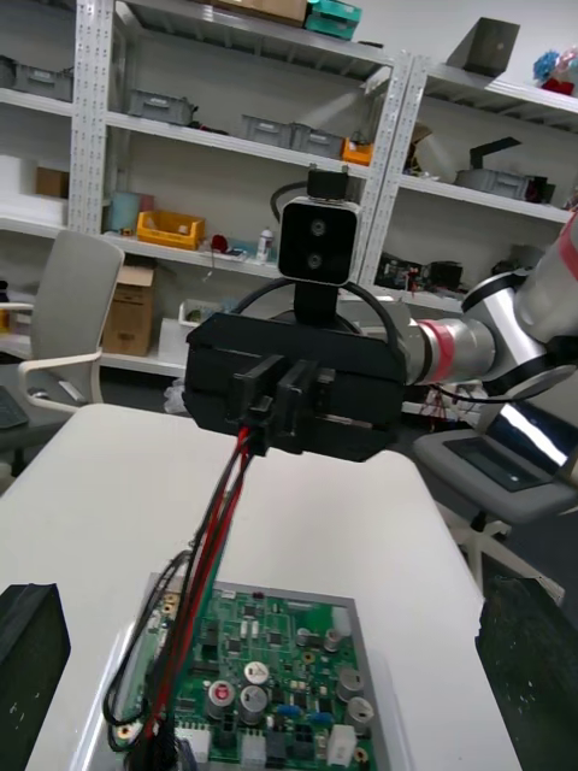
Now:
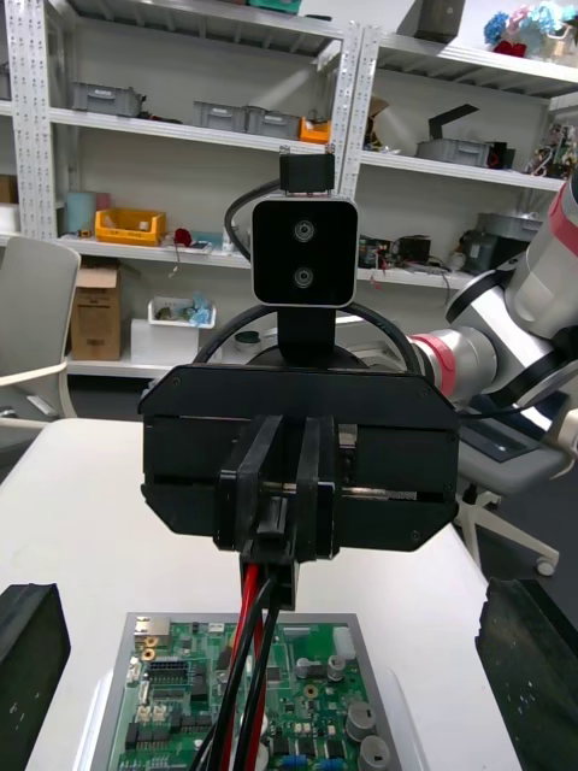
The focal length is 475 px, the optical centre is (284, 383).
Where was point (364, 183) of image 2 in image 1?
[401, 206]
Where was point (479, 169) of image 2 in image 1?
[516, 201]
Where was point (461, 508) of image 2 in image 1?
[468, 534]
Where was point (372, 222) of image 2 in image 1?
[406, 245]
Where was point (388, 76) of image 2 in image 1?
[434, 104]
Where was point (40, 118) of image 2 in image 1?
[97, 121]
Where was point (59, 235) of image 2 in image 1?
[102, 232]
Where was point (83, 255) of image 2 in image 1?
[126, 253]
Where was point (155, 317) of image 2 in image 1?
[186, 318]
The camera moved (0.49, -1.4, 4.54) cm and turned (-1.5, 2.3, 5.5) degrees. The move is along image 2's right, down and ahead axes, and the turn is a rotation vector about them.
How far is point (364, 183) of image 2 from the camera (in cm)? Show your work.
Same point in image 1: (401, 206)
Lens distortion: small
With the camera's turn undone = (401, 206) rotated by (1.5, -2.3, -5.5) degrees = (364, 184)
Parallax in y = 184 − 183 = 1 px, too small to triangulate
Estimated depth ≈ 273.6 cm
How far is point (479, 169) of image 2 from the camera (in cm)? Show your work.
Same point in image 1: (516, 201)
Lens distortion: small
With the camera's turn undone = (516, 201) rotated by (1.5, -2.3, -5.5) degrees = (476, 170)
Parallax in x = 476 − 479 = -3 px, too small to triangulate
Estimated depth ≈ 243.4 cm
